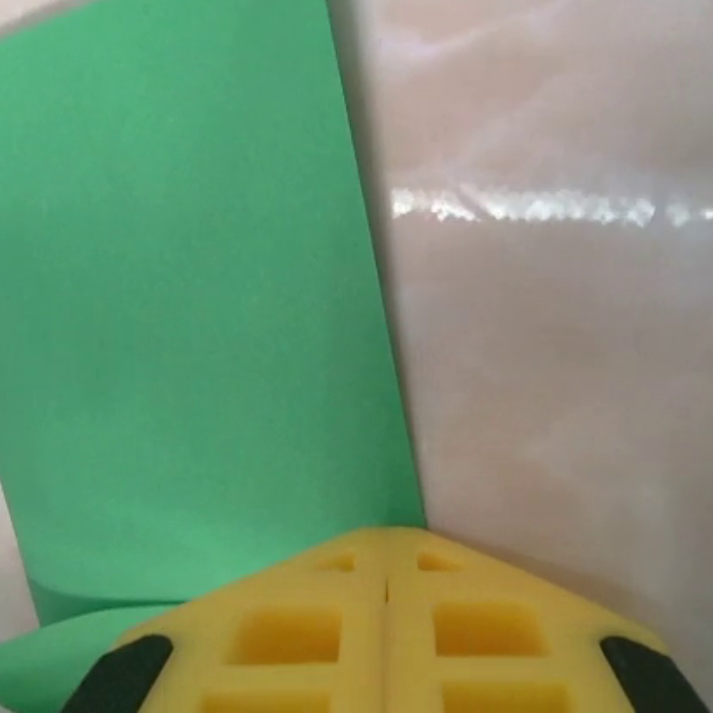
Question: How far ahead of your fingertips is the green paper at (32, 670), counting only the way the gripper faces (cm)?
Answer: To be level with the green paper at (32, 670), the gripper must still advance 2.7 cm.

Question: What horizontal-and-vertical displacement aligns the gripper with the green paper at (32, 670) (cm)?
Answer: You point straight at the green paper at (32, 670) after moving 7.6 cm left and 6.1 cm down.

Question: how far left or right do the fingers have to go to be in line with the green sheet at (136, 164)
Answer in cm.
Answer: Measured sideways from the fingers, the position of the green sheet at (136, 164) is 3.9 cm left.

